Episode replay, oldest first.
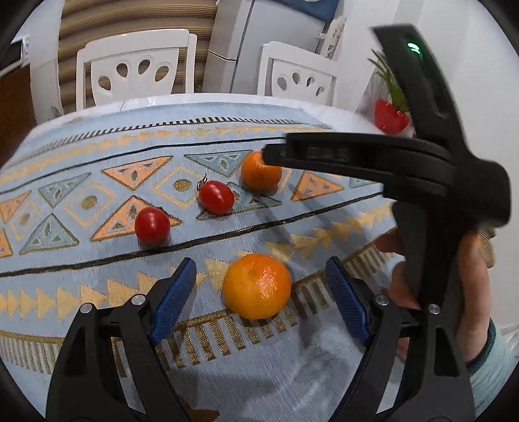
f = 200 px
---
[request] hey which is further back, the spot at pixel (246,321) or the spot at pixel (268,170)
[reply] the spot at pixel (268,170)
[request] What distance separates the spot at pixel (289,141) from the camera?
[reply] 4.0 in
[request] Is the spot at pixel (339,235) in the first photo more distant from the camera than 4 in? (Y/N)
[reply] Y
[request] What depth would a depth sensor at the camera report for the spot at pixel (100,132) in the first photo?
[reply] 8.1 in
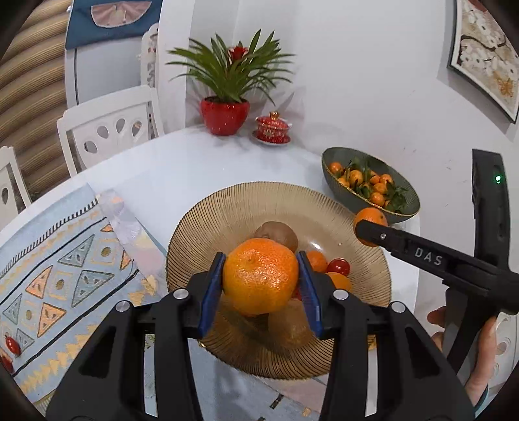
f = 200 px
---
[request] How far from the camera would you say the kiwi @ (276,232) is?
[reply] 10.1 in
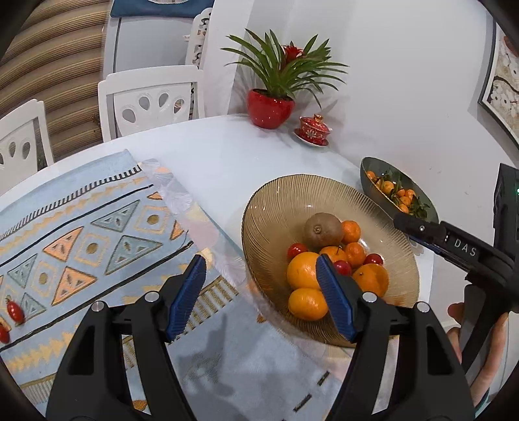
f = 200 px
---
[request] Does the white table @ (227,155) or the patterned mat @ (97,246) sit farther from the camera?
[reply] the white table
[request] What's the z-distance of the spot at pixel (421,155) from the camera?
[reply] 17.0 in
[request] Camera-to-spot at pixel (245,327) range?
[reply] 7.2 in
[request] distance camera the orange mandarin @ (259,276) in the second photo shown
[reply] 3.7 in
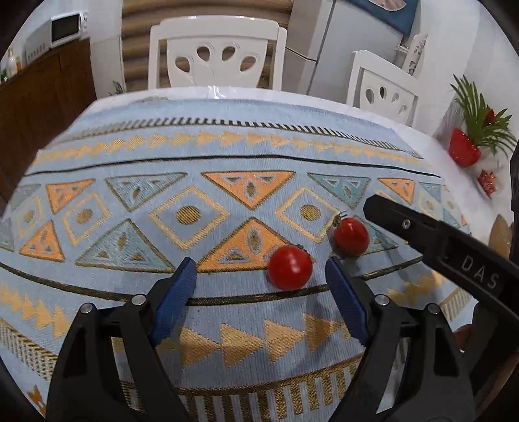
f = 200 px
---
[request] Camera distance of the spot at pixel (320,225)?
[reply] 6.4 in
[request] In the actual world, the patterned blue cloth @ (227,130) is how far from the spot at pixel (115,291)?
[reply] 7.5 in
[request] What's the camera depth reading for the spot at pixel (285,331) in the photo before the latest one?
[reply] 7.4 in
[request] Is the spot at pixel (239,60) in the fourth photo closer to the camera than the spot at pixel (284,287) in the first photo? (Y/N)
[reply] N
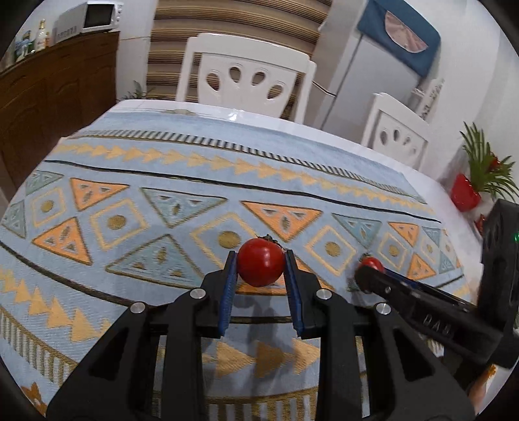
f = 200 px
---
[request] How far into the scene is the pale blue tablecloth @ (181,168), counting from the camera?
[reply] 7.8 in
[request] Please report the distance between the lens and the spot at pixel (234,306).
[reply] 5.0 in
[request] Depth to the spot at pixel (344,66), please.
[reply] 29.6 in
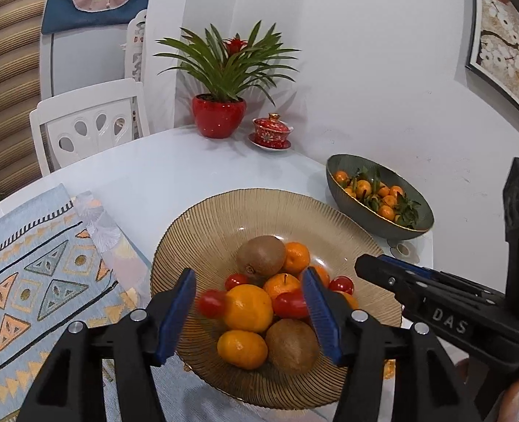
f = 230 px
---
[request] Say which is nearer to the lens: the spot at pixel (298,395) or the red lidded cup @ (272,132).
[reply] the spot at pixel (298,395)
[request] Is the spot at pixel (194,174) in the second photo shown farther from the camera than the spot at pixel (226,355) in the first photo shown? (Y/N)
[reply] Y
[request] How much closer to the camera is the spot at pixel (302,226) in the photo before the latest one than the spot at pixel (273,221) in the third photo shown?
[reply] 3.8 in
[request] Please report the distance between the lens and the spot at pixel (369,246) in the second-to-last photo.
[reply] 7.9 in
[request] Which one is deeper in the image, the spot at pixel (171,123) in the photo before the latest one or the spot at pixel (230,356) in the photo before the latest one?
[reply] the spot at pixel (171,123) in the photo before the latest one
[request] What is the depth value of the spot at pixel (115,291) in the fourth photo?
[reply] 3.9 in
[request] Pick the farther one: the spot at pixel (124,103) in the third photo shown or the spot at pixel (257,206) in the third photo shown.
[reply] the spot at pixel (124,103) in the third photo shown
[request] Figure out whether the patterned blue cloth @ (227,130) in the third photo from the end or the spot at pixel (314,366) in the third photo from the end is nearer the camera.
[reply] the spot at pixel (314,366) in the third photo from the end
